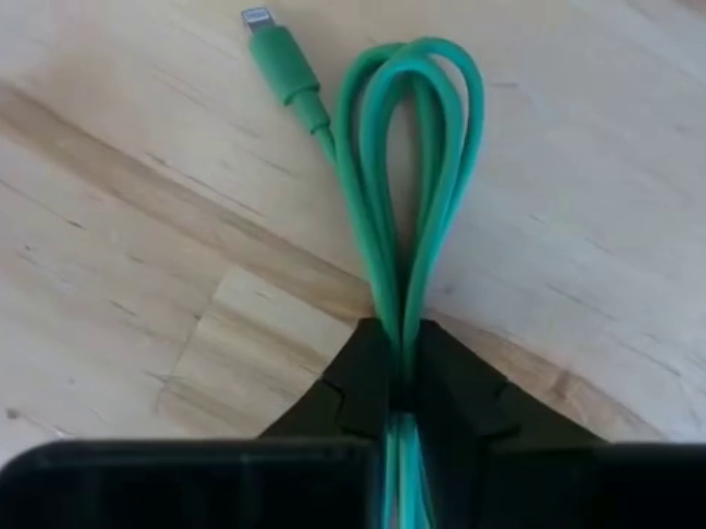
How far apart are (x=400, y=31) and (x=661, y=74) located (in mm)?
51

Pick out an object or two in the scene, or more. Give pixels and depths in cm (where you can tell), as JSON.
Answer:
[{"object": "small plug", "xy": [272, 49], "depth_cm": 8.7}, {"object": "green coiled cable", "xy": [409, 177]}]

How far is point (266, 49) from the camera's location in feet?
0.287

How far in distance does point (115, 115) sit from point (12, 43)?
23mm

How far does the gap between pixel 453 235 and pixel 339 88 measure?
3.6 centimetres

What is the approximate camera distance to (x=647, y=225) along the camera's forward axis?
9.3 cm

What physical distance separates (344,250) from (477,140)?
0.108 ft

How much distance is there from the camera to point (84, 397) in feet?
0.316

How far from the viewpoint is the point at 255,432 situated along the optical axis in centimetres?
9.7

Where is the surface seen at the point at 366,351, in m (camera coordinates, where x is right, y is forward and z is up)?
(0.003, 0.086, -0.016)

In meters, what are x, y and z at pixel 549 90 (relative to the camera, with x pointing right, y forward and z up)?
(0.038, 0.091, 0.034)

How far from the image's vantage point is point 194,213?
93 millimetres

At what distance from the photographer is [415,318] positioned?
89 mm

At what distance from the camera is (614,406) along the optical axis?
3.82 inches

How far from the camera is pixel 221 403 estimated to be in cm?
9.7
